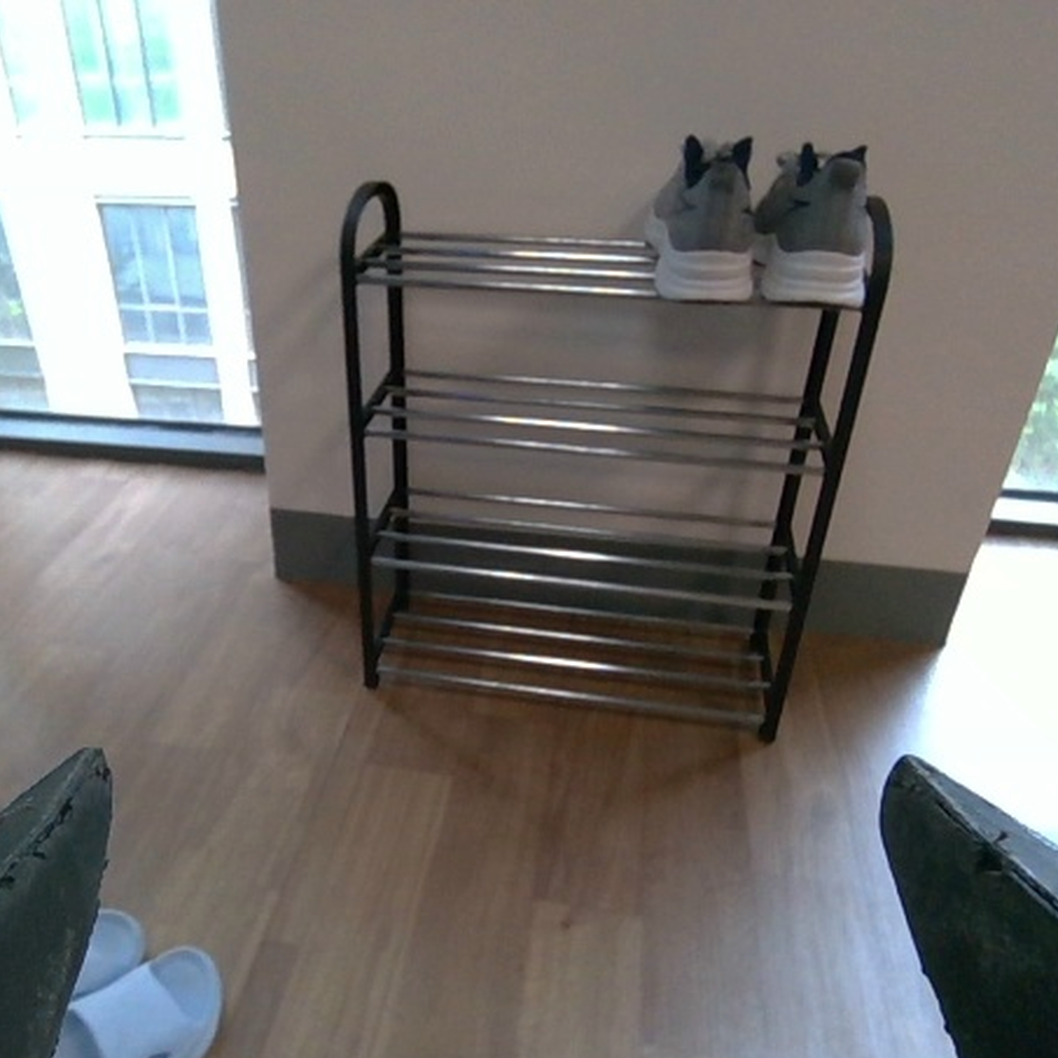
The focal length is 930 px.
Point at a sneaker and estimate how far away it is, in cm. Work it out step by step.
Pixel: (697, 227)
Edges: (699, 141), (699, 300)
Size in the image = 300 − 141 = 159 px
True size ≈ 13.9 cm
Depth = focal length × true size ÷ size in the image = 930 × 13.9 ÷ 159 = 81.3 cm
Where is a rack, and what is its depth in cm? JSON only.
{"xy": [692, 631], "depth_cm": 122.4}
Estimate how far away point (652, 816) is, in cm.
95.6
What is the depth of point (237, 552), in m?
1.397
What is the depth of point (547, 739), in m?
1.049
